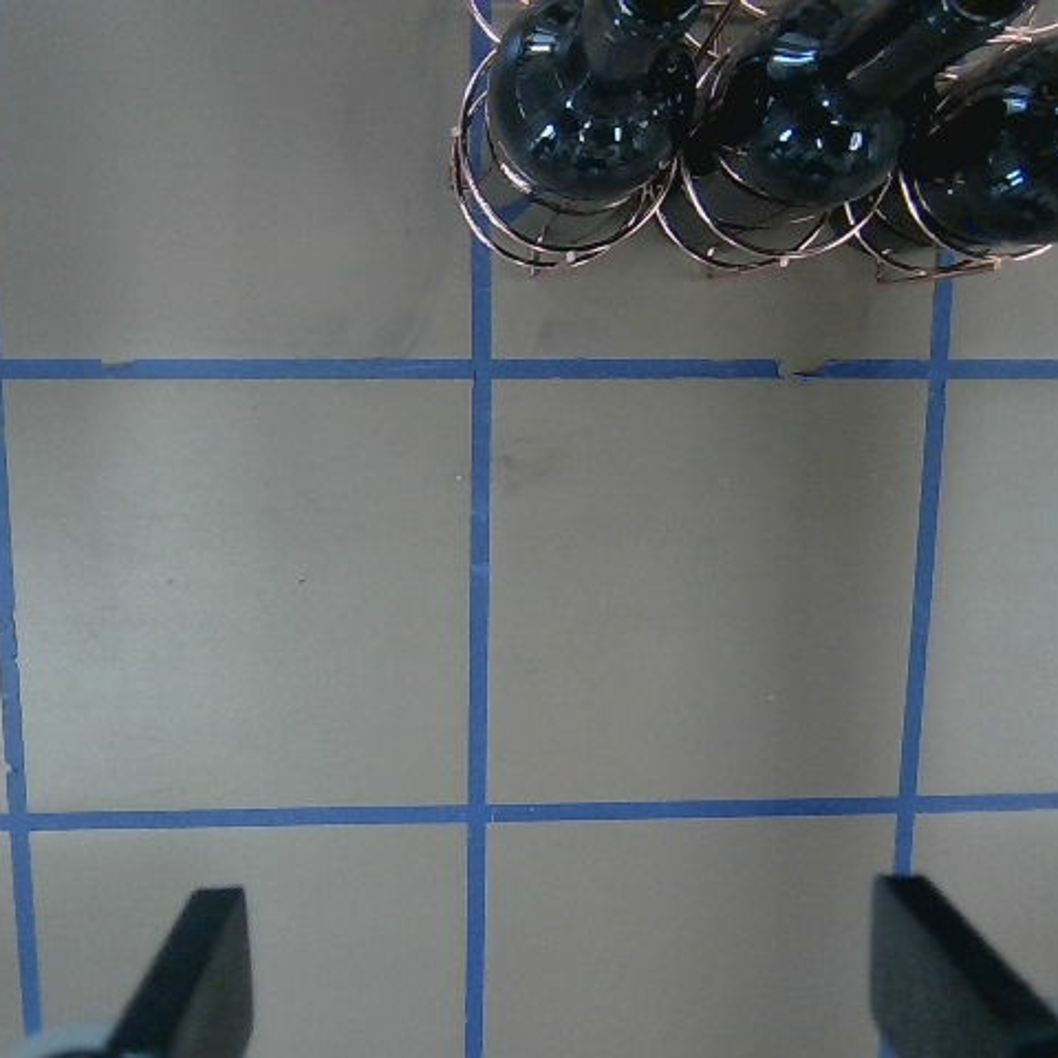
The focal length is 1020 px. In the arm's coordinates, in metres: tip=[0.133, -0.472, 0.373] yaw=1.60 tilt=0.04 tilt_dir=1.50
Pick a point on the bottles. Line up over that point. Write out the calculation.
Bottles: at (803, 120)
Where the gripper would land: (476, 571)
Gap right in the picture ≈ 0.107 m
Gap up in the picture ≈ 0.175 m
Picture right, in the arm's axes = (cos(yaw), sin(yaw)) = (cos(1.60), sin(1.60)) = (-0.029, 1.000)
Picture up, in the arm's axes = (-sin(yaw), cos(yaw)) = (-1.000, -0.029)
Move = gap right × picture right + gap up × picture up = 0.107 × (-0.029, 1.000) + 0.175 × (-1.000, -0.029) = (-0.178, 0.102) m
Target = tip + move = (0.133, -0.472) + (-0.178, 0.102) = (-0.045, -0.370) m
Length of the move = √((-0.178)² + 0.102²) = 0.205 m
Lined up to begin with (within 0.02 m)? 0.205 ≥ 0.02, so no
